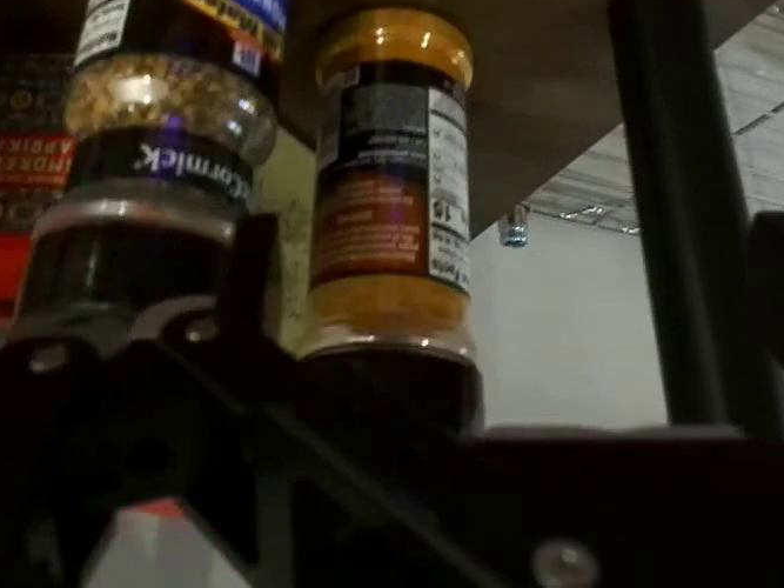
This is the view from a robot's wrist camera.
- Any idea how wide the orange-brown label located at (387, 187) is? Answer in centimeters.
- I'd put it at 4.8 centimeters.
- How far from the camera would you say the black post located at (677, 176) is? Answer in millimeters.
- I'd estimate 241 millimeters.
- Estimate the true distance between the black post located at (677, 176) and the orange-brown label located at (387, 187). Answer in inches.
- They're about 3.3 inches apart.
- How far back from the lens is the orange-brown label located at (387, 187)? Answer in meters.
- Maybe 0.265 meters.
